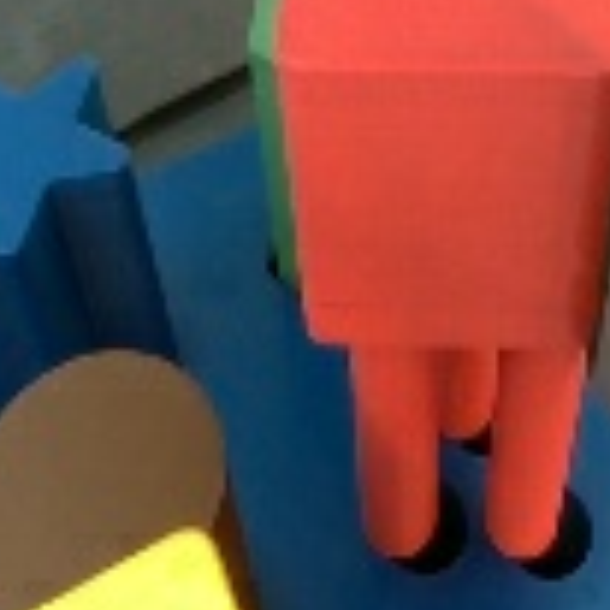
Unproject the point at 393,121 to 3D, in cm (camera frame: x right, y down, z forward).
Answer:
(1.2, -1.7, 11.9)

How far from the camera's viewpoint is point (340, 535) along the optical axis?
0.644 ft

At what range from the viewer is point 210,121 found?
1.131 feet

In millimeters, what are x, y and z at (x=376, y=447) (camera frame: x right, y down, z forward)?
(13, 19, 164)

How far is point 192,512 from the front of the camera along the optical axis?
143 mm

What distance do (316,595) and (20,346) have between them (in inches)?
2.97

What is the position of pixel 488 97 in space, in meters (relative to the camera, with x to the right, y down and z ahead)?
(0.023, -0.019, 0.116)

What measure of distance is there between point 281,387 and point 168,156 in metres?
0.14

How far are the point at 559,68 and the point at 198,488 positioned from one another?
72mm

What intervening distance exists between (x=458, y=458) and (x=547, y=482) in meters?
0.04

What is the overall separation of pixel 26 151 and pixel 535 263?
0.11 metres

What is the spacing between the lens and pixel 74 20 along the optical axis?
1.085ft

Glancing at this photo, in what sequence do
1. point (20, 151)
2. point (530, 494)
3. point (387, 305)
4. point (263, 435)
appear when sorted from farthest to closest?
point (263, 435) > point (20, 151) > point (530, 494) > point (387, 305)

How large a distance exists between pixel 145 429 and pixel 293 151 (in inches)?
1.84

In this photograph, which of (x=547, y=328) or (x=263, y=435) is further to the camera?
(x=263, y=435)

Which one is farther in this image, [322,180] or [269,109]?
[269,109]

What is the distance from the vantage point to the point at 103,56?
33.4 cm

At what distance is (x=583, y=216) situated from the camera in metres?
0.12

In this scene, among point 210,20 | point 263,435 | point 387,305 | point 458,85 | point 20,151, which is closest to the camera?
point 458,85

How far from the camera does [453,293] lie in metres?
0.13

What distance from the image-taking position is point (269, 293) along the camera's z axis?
23.4 centimetres

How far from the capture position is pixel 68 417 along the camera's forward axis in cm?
15.5

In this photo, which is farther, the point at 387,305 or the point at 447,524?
the point at 447,524
